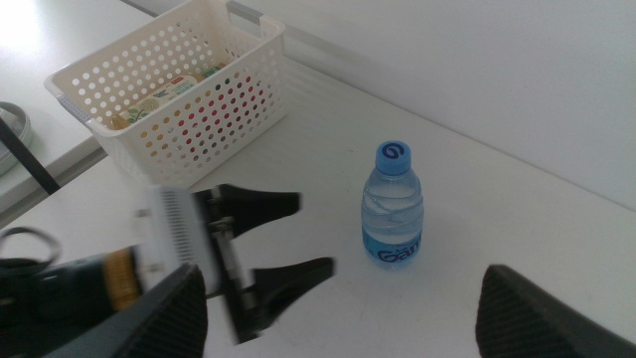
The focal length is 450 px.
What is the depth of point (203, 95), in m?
0.541
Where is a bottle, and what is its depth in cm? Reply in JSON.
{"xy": [392, 194], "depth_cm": 43.0}
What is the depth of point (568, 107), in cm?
51.3
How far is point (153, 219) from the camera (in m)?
0.278
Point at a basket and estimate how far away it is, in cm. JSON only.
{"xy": [169, 149], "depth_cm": 55.0}
